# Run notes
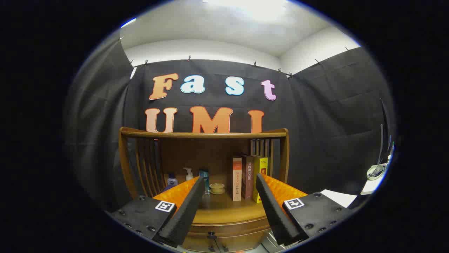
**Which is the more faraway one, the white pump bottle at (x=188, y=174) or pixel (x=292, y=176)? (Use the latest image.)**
pixel (x=292, y=176)

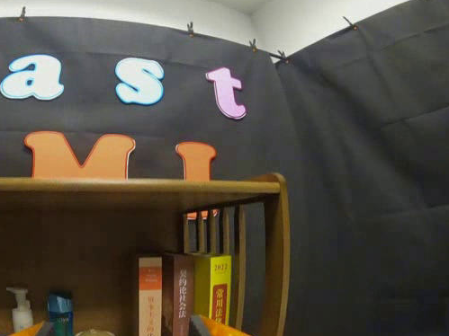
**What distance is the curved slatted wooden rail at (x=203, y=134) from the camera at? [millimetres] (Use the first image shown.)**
326

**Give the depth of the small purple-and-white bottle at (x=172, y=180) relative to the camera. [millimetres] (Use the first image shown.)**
563

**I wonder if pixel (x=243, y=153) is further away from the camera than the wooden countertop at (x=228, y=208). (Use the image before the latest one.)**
yes

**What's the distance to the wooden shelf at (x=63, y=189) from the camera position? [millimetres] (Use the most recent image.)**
272

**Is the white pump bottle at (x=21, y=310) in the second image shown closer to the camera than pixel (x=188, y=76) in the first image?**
yes

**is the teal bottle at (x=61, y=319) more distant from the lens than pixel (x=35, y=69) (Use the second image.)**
no

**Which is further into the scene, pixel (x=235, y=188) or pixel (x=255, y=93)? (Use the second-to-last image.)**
pixel (x=255, y=93)

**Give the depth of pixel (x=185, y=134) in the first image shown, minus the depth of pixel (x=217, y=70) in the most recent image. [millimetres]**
-1046

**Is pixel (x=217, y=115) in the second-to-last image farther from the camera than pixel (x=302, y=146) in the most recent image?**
no

